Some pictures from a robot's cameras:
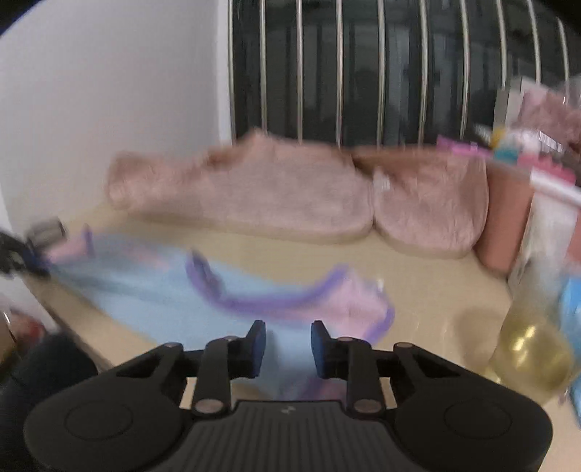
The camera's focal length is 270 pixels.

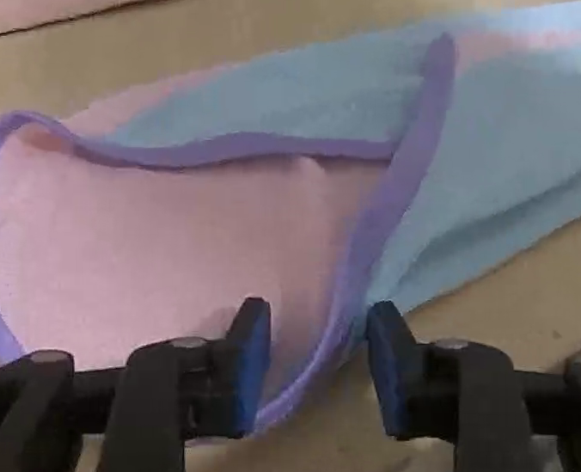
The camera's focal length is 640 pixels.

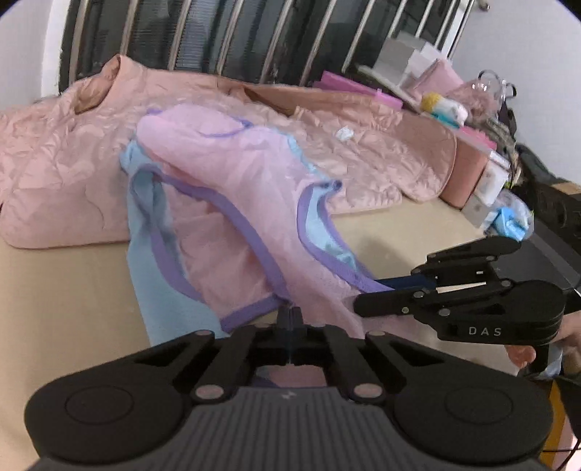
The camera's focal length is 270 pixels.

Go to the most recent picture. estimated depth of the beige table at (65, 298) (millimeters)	134
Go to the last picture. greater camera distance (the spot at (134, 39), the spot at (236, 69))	spot at (236, 69)
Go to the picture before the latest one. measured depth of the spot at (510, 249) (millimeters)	205
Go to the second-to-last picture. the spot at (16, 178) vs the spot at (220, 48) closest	spot at (16, 178)
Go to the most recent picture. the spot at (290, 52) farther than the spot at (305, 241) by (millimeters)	466
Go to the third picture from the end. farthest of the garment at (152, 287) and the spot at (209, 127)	spot at (209, 127)
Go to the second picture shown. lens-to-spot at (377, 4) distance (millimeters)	337
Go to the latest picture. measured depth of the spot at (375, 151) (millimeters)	555
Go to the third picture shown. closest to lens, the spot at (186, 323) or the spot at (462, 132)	spot at (186, 323)
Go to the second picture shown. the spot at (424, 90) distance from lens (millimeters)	247
